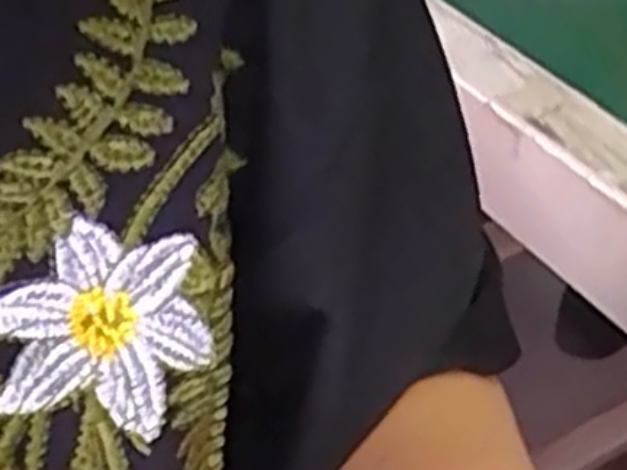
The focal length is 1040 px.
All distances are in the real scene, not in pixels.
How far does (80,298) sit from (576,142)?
275mm

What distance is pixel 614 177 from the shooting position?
411 millimetres

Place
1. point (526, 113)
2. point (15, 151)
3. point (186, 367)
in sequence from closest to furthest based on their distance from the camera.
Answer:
point (15, 151), point (186, 367), point (526, 113)

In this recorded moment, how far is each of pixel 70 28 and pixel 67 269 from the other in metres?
0.046

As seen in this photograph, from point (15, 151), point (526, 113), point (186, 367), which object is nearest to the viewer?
point (15, 151)

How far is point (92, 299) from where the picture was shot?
0.690 feet

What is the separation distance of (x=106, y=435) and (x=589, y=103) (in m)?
0.301

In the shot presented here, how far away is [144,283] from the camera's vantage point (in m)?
0.212

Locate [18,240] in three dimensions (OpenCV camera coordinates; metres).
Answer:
(-0.056, 0.001, 0.202)

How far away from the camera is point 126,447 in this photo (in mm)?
217

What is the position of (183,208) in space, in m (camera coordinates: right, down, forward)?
(-0.026, -0.005, 0.212)

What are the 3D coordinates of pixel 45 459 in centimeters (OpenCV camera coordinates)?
(-5.3, 4.4, 21.1)

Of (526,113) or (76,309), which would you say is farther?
(526,113)

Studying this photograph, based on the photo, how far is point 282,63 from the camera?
0.767 feet

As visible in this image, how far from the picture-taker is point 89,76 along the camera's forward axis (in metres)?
0.203

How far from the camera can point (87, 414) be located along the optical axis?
21.4cm

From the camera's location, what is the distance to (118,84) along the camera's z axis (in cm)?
20.4

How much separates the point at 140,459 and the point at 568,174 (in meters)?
0.259

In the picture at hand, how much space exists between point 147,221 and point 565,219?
0.267 meters

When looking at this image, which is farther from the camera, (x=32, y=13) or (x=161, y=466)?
(x=161, y=466)

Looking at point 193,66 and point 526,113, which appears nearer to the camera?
point 193,66

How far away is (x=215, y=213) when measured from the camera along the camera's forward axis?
21.6 cm

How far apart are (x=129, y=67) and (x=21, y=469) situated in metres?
0.081
